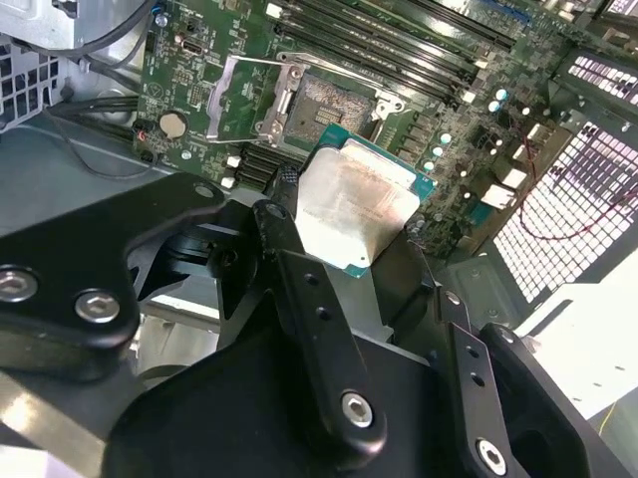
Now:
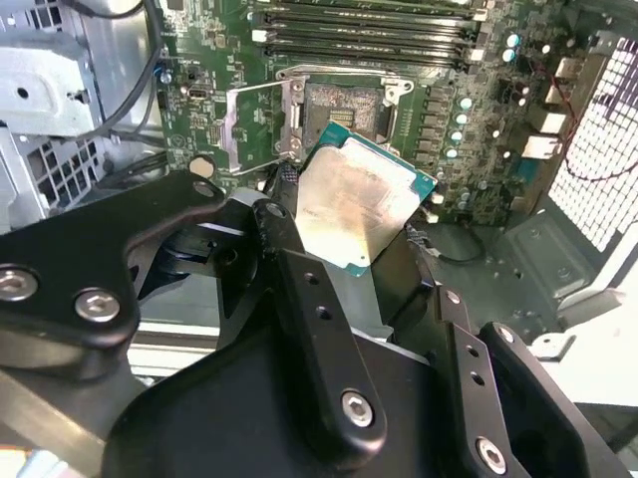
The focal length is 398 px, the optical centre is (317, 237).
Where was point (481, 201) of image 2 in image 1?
[432, 232]
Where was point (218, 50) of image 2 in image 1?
[226, 11]
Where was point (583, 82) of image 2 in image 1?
[548, 149]
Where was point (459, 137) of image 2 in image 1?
[430, 167]
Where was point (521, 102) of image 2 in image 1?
[493, 151]
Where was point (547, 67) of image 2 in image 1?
[522, 127]
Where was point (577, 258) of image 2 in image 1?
[507, 304]
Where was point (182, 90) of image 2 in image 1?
[177, 39]
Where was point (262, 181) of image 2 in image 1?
[234, 157]
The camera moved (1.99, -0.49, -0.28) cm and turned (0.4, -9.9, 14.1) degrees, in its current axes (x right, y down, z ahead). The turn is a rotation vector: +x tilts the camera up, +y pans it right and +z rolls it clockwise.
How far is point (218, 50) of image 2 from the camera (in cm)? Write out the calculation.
Match in image 1: (226, 11)
Lens distortion: small
Without the rotation = (226, 11) rotated by (-0.4, 9.9, -14.1) degrees = (246, 42)
Shift in x = 246 − 218 = 28 px
Pixels from centre = 246 − 317 = -71 px
Depth = (focal length × move right − pixels from centre × move ahead) / shift = (398 × 1.99 − (-71) × (-0.28)) / 28 = (792.02 − 19.88) / 28 = 772.14 / 28 = 27.6 cm
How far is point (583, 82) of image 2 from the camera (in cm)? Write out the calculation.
Match in image 1: (548, 149)
Lens distortion: small
Without the rotation = (548, 149) rotated by (-0.4, 9.9, -14.1) degrees = (616, 72)
Shift in x = 616 − 583 = 33 px
Pixels from centre = 616 − 317 = 299 px
Depth = (focal length × move right − pixels from centre × move ahead) / shift = (398 × 1.99 − 299 × (-0.28)) / 33 = (792.02 − (-83.72)) / 33 = 875.74 / 33 = 26.5 cm
